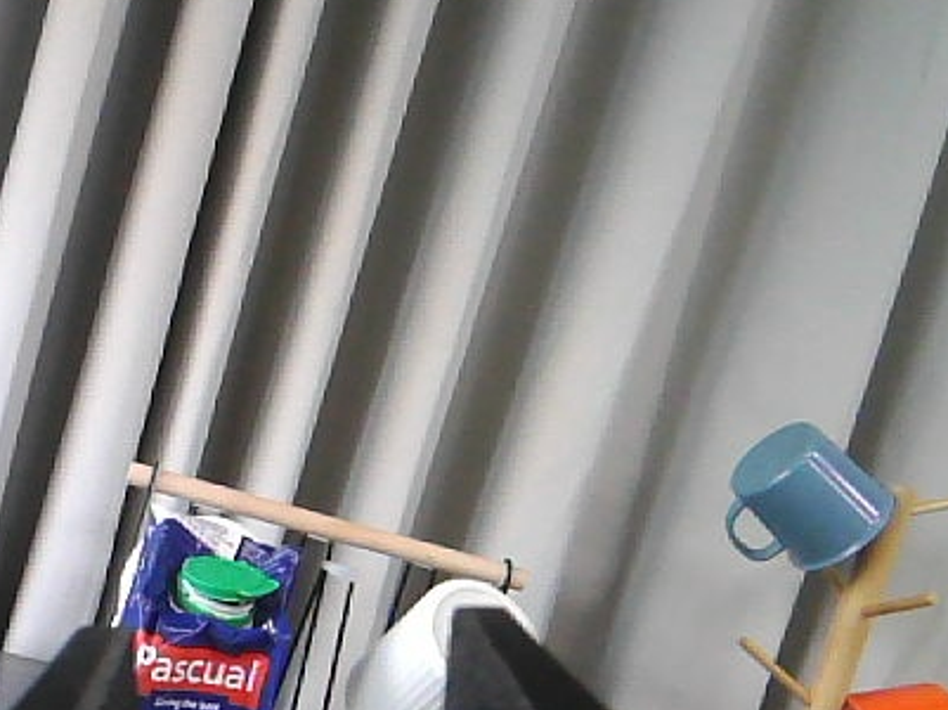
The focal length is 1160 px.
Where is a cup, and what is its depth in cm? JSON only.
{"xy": [823, 510], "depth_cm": 74.2}
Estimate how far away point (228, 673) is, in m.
0.399
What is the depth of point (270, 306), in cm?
85.5
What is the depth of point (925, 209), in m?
0.881
